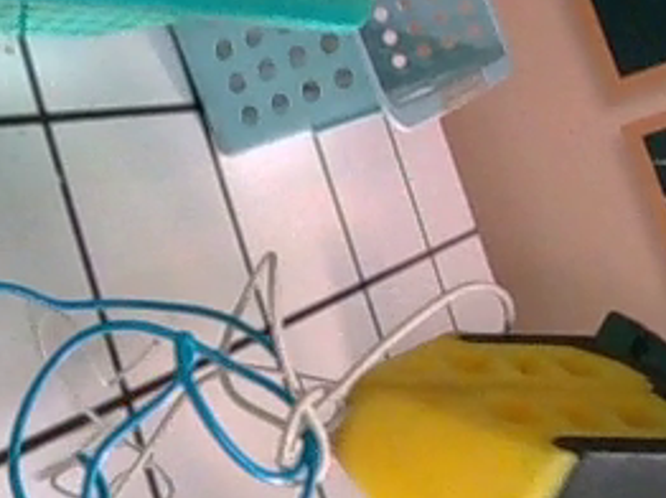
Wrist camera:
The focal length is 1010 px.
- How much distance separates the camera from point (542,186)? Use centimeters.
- About 74.3 centimeters
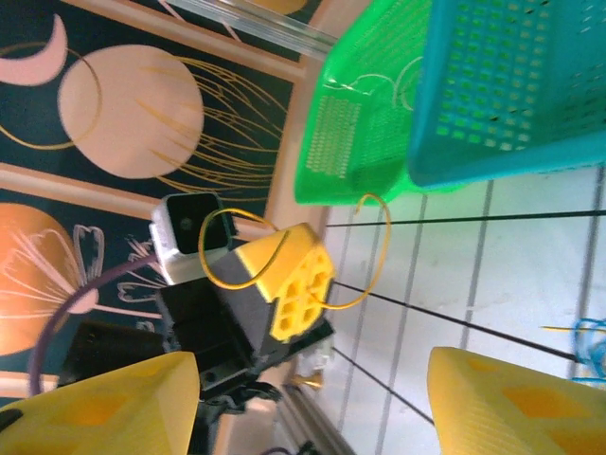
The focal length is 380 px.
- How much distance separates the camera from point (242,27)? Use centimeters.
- About 75.2 centimeters
